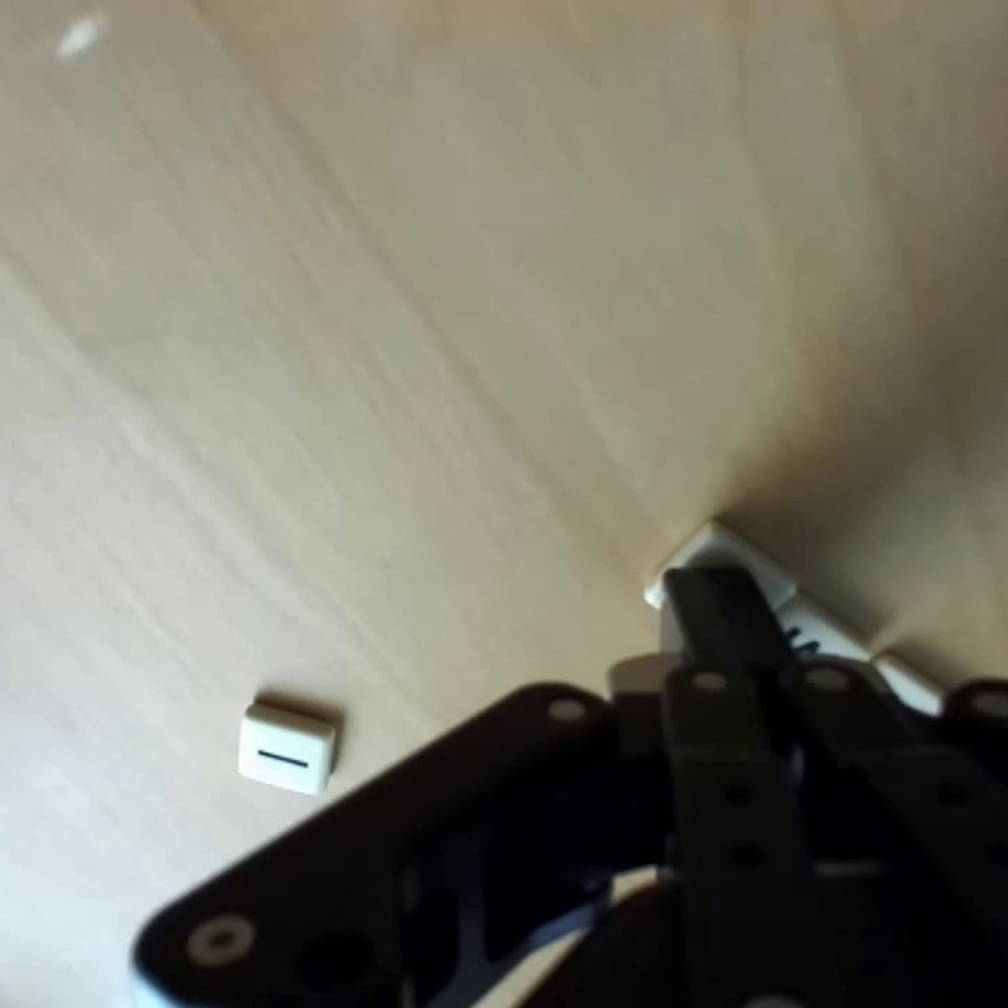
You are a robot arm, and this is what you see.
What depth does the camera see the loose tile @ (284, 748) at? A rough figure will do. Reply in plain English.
The loose tile @ (284, 748) is at a depth of 8 inches.
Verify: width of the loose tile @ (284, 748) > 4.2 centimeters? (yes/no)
no
